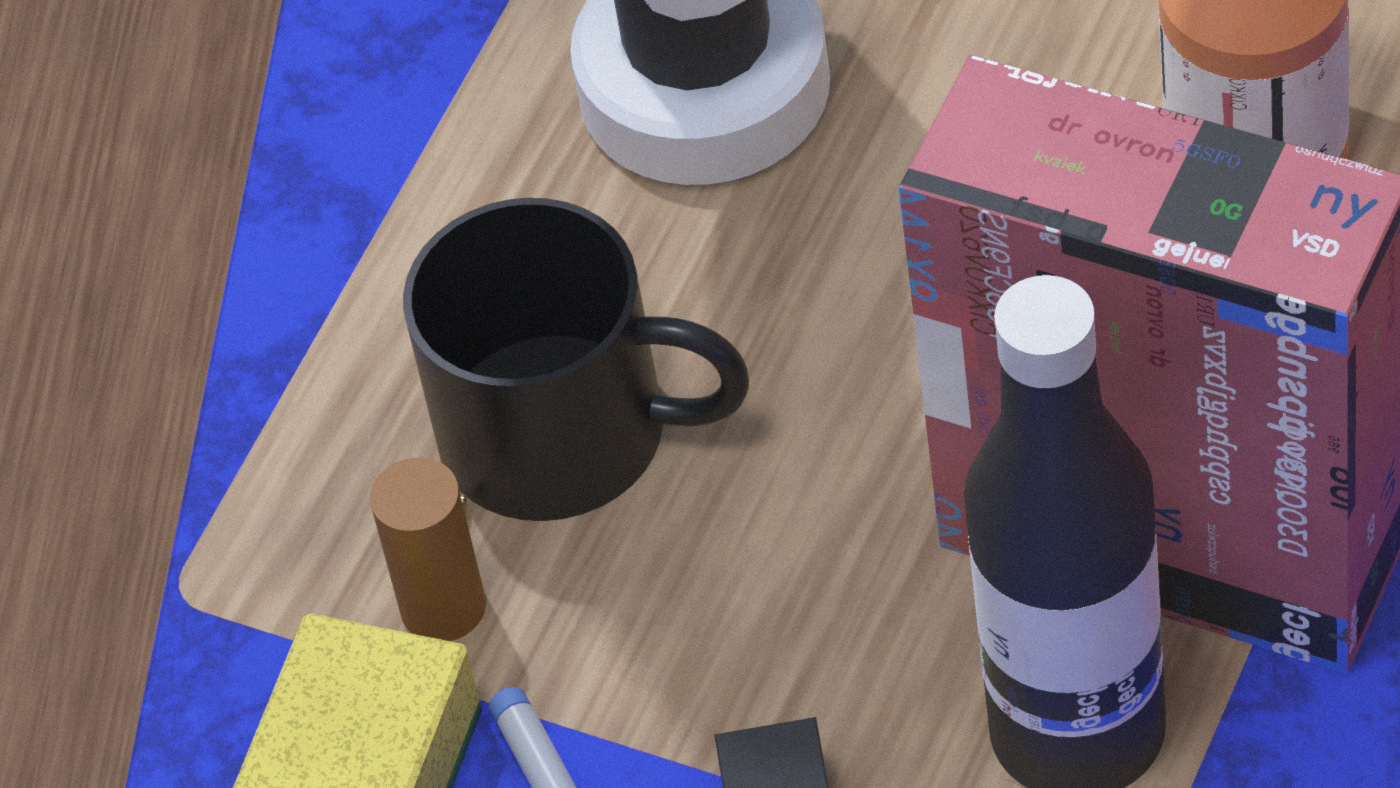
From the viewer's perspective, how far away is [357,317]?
184.2 centimetres

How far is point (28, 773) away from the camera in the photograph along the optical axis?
110.88 inches

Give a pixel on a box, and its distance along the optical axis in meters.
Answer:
(1190, 333), 1.587 meters

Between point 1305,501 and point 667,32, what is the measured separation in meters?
0.32

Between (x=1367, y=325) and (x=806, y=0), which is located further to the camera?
(x=806, y=0)

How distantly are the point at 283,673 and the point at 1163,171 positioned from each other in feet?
1.15

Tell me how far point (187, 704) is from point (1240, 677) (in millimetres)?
364

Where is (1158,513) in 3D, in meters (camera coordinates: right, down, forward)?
(0.153, 0.040, 1.677)

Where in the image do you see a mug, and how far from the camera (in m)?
(541, 320), 1.814 m

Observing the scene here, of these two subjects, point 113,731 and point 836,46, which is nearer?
point 836,46

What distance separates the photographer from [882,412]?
1792 mm

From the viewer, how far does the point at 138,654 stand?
2.86 m

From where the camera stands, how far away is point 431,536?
67.03 inches

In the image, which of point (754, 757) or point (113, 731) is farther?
point (113, 731)

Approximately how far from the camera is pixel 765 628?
1.74m

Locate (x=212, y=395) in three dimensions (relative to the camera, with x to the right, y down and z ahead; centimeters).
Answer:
(-17.7, 0.1, 182.8)

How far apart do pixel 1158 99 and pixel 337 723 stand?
1.326 ft

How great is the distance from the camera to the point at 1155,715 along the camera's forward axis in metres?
1.68

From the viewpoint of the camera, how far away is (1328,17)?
5.746ft
